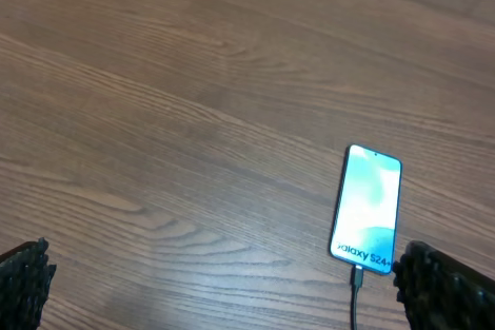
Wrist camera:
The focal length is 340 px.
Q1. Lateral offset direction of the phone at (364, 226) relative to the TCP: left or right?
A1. Going by the photo, right.

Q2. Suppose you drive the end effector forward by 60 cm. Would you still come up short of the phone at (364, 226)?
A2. No.

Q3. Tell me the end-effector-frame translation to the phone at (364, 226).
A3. Go 18.9 cm right, 20.9 cm down and 26.3 cm forward.

